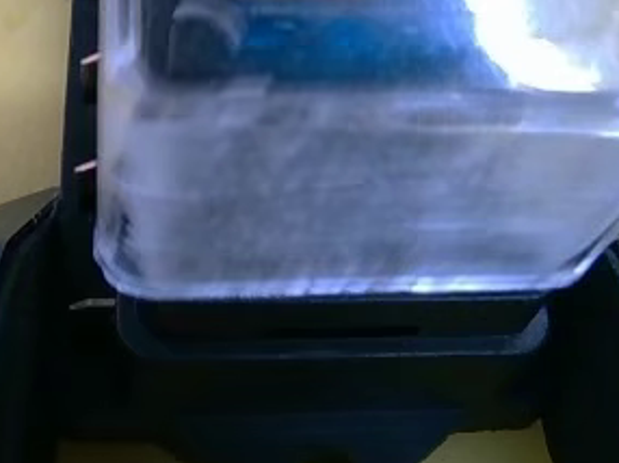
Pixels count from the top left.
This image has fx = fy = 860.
Can you tell how far point (531,340) is from the camera? (Unit: millimetres)
approx. 78 millimeters
Let me know the depth of point (37,364). (Unit: millimetres)
approx. 76 millimeters
Along the viewing direction, how far away is point (552,275)? (Unit: millimetres)
approx. 71 millimeters
Looking at this photo, what's the depth of point (74,420)? (Unit: millimetres)
approx. 82 millimeters
